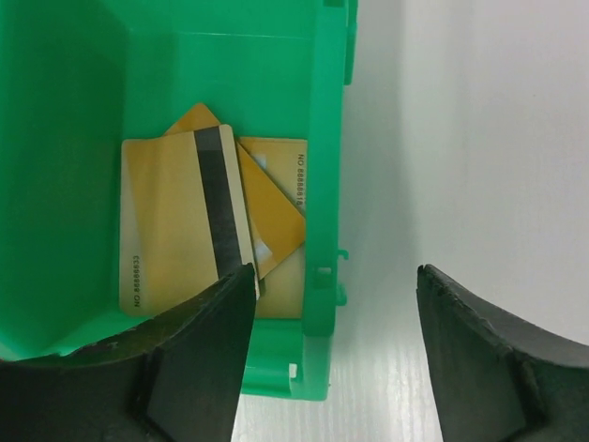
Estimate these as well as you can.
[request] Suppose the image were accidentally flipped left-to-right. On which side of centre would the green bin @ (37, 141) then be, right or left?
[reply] Right.
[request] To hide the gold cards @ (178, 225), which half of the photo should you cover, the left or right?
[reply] Left.
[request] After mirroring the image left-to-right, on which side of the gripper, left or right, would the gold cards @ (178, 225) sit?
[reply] Right.
